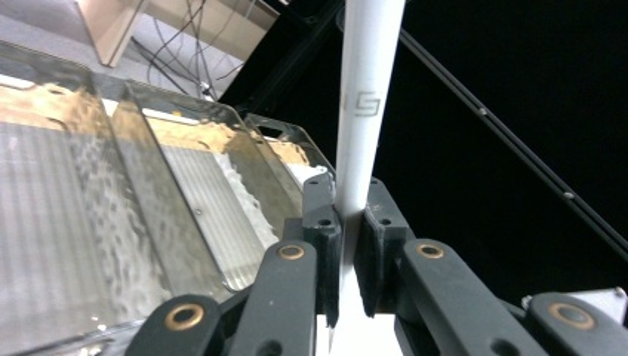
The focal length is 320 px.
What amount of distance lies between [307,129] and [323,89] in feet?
0.64

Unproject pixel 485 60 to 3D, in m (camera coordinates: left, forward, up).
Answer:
(-0.597, 1.111, 0.412)

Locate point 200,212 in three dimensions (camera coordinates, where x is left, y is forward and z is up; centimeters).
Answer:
(13.7, 39.0, -4.2)

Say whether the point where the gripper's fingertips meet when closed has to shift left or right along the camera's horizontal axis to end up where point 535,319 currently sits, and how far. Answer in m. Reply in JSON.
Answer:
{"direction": "right", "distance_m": 0.028}

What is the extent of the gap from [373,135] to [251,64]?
148.7cm

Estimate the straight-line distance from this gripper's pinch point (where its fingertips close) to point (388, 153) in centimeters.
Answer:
122.9

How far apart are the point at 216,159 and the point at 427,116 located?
37.87 inches

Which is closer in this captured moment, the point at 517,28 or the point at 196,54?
the point at 517,28

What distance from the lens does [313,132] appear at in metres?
1.47

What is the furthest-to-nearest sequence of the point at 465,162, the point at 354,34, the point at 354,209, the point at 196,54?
1. the point at 196,54
2. the point at 465,162
3. the point at 354,209
4. the point at 354,34

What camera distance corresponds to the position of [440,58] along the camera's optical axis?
3.899ft

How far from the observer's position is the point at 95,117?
30.0 cm

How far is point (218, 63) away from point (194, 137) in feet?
5.45

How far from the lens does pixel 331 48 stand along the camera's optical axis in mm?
1390

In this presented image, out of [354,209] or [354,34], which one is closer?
[354,34]

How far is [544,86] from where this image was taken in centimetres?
102.5

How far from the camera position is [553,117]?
1.02m

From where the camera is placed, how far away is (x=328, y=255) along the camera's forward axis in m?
0.08

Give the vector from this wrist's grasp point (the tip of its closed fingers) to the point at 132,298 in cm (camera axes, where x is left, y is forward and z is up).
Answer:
(14.7, 12.9, -8.4)

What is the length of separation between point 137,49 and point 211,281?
1960 millimetres

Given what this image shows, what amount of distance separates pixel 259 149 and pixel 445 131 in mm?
946

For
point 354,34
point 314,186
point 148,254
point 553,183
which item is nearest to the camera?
point 354,34

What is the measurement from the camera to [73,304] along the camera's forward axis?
0.24 meters

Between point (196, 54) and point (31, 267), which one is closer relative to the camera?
point (31, 267)

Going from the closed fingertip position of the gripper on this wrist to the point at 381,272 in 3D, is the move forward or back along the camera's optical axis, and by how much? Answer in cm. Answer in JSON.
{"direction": "back", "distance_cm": 3.5}

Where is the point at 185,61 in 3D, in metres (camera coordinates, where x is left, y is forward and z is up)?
(0.755, 1.890, 0.690)

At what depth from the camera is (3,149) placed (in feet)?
0.91
